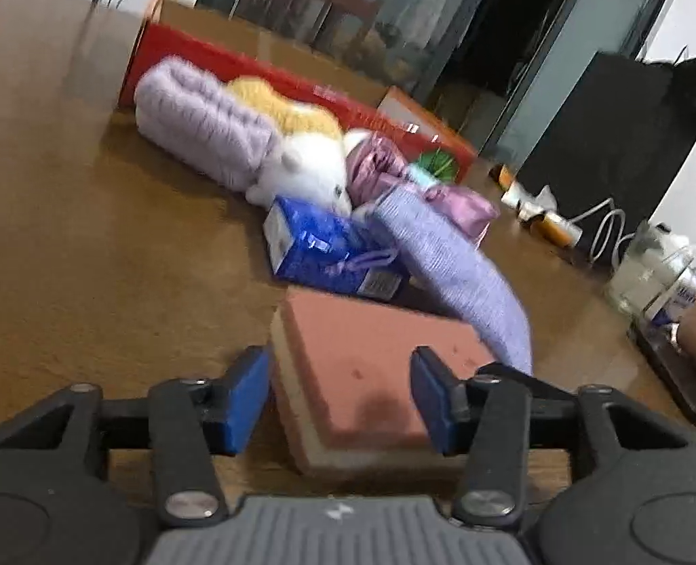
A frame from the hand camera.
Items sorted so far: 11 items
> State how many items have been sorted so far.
So far, 11 items have been sorted.
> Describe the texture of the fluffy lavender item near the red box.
soft and ribbed
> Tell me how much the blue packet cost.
can't tell from the photo
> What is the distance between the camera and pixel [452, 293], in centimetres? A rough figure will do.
25 cm.
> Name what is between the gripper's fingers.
a pink and cream sponge-like block
